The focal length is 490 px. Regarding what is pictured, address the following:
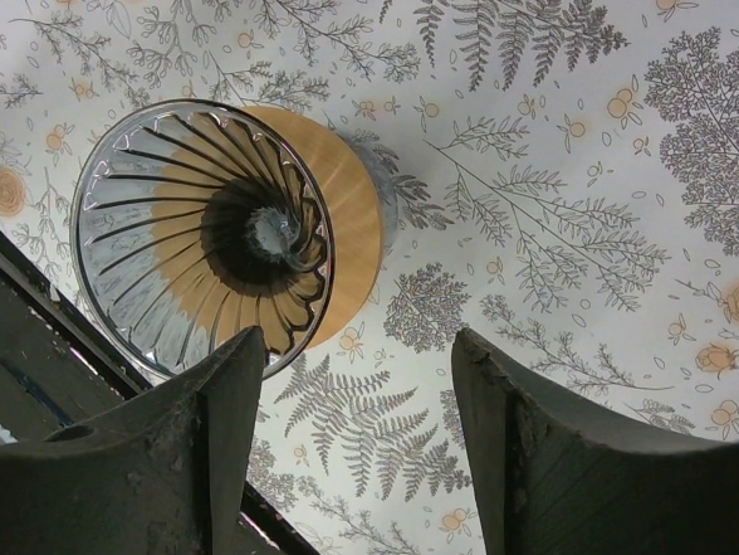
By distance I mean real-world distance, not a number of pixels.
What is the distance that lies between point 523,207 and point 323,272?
0.585 ft

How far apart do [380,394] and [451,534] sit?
0.12m

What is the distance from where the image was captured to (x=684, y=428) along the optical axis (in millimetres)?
314

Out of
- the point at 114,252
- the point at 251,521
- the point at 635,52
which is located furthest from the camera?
the point at 251,521

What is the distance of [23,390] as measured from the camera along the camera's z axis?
420 mm

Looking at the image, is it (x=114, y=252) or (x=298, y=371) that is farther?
(x=298, y=371)

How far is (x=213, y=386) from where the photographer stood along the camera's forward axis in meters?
0.10

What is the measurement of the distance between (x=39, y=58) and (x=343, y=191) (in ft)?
0.98

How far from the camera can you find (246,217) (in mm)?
249

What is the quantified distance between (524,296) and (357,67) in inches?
7.19

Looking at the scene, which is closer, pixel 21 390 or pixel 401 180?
pixel 401 180

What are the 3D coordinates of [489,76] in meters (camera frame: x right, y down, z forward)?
(0.073, -0.122, 0.300)

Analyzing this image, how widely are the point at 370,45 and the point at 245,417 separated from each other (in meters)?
0.26

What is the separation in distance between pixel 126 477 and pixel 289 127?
0.612 ft

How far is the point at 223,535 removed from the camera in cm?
10.4

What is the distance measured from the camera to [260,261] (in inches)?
9.78

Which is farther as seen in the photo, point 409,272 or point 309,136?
point 409,272

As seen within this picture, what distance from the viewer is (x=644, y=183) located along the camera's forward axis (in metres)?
0.29

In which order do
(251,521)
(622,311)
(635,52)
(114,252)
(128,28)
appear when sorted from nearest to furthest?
1. (114,252)
2. (635,52)
3. (622,311)
4. (128,28)
5. (251,521)

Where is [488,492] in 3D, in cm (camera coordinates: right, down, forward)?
(2.7, 4.8, 11.0)

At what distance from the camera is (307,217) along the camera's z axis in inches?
8.68

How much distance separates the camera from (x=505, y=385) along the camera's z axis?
0.10m

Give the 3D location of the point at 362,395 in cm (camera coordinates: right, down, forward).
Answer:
(-0.5, 8.6, 35.8)
